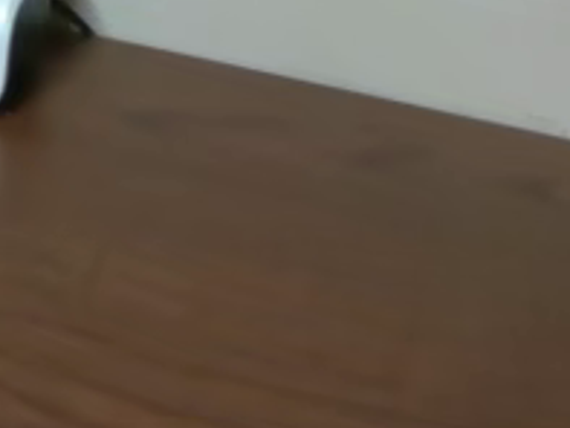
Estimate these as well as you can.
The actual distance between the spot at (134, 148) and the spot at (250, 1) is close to 15.3 centimeters.
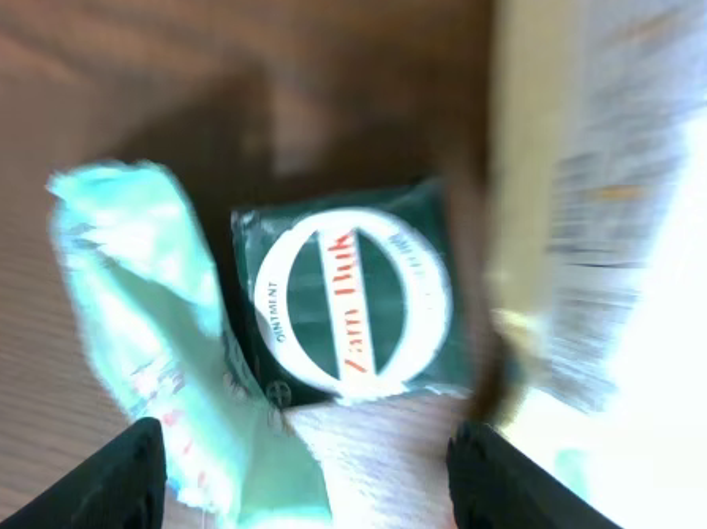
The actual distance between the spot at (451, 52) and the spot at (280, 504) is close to 13.9 centimeters.
